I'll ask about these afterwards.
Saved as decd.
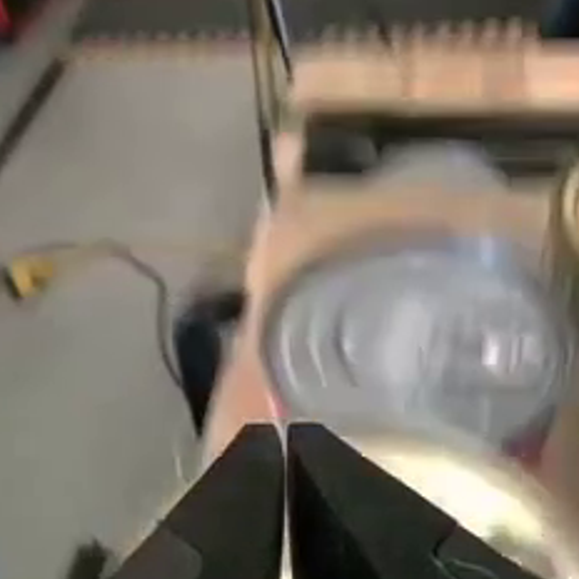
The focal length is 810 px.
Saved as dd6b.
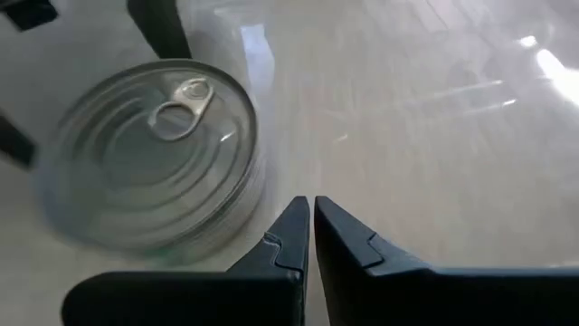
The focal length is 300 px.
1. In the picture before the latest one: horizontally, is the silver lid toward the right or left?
Right.
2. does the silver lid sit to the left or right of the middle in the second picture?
Left.
